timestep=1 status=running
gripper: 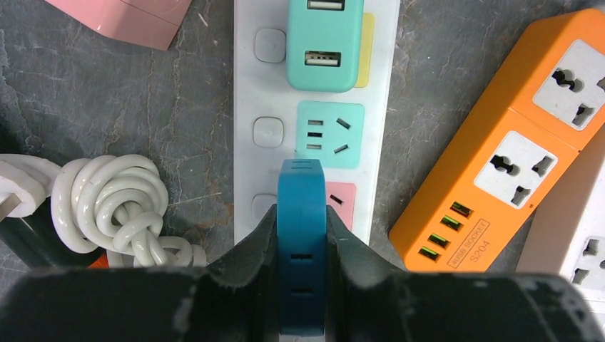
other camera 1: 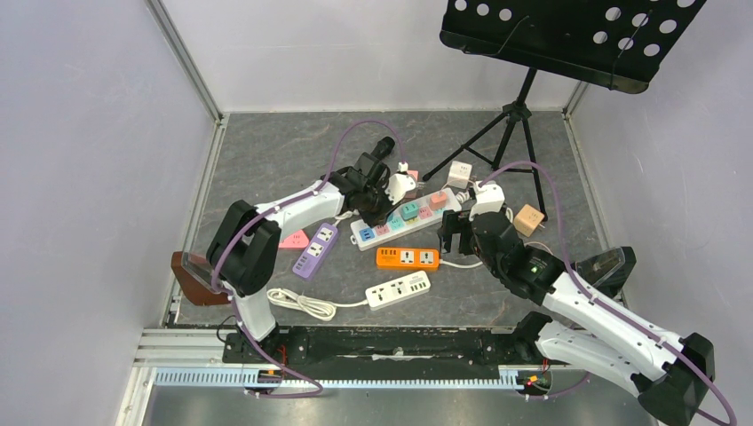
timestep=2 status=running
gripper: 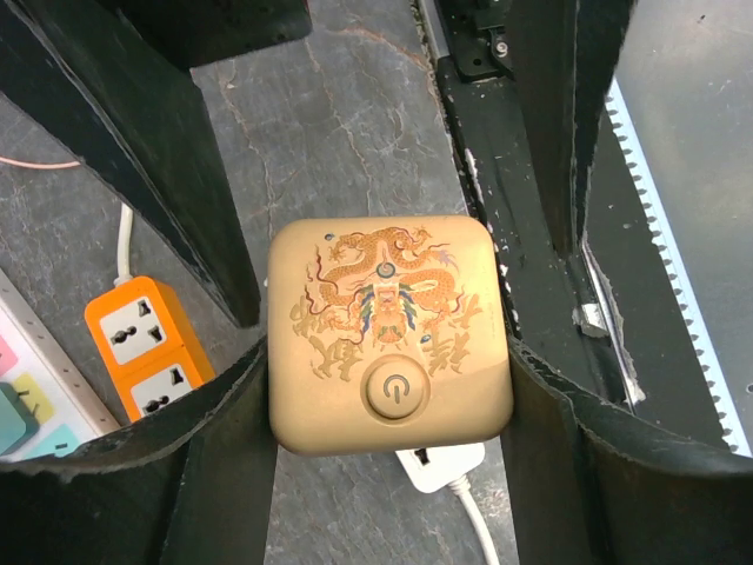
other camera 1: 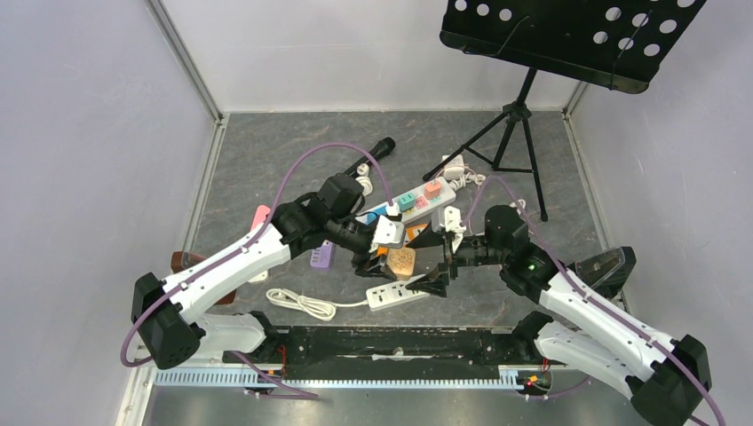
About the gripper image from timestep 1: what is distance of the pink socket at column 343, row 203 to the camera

Maybe 17.0 centimetres.

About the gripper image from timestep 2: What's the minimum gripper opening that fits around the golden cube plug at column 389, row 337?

About 5.5 centimetres, judging by the image.

